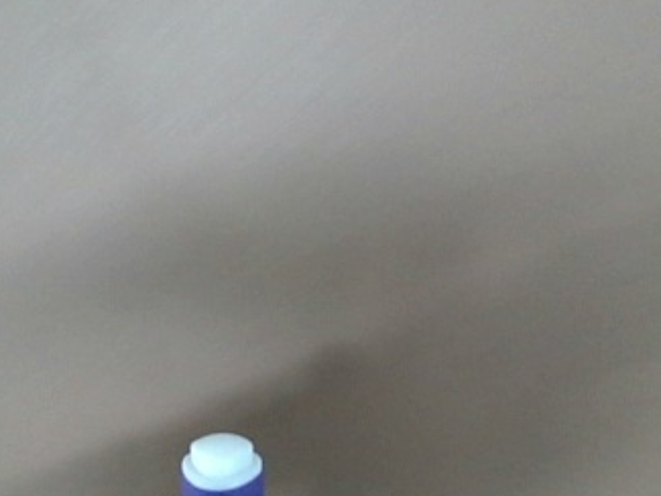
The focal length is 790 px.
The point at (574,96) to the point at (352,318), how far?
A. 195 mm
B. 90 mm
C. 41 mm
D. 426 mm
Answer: B
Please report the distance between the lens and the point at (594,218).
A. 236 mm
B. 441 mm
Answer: A
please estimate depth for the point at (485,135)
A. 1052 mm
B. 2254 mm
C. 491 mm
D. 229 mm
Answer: D
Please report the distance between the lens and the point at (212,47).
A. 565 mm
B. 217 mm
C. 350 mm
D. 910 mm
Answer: B
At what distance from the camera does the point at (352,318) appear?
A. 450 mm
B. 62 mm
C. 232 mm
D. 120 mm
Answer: C
